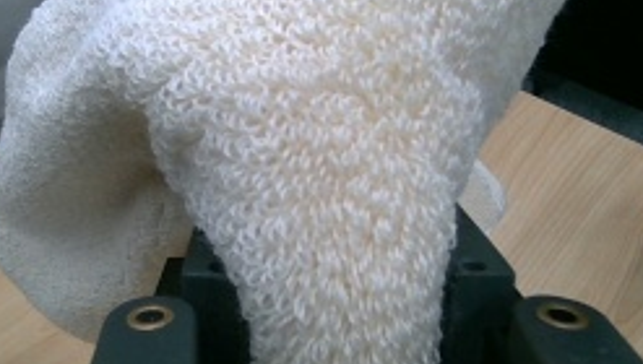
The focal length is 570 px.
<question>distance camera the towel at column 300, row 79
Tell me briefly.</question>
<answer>The towel at column 300, row 79 sits 0.077 m from the camera.</answer>
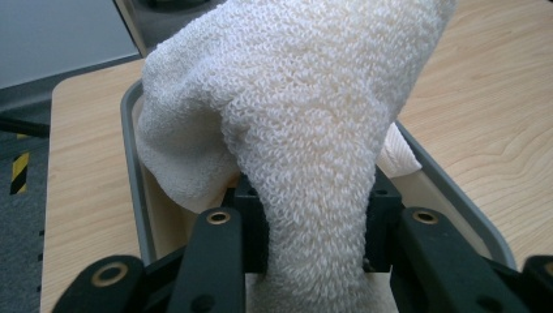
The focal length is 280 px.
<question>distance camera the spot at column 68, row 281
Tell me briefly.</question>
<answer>The spot at column 68, row 281 sits 0.239 m from the camera.</answer>
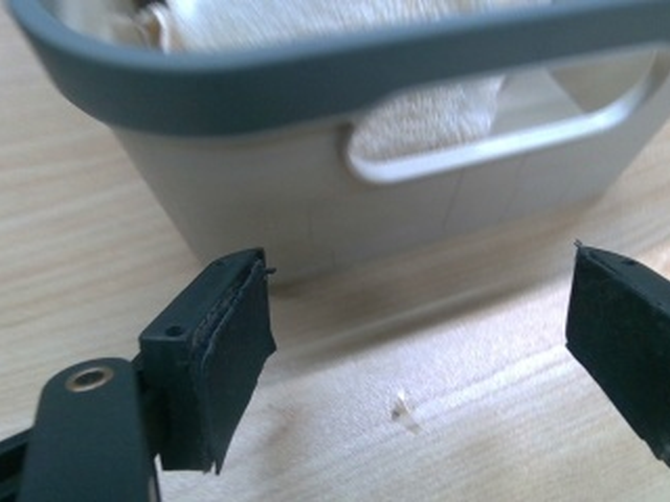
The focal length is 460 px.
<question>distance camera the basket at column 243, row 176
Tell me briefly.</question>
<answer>The basket at column 243, row 176 sits 0.102 m from the camera.</answer>
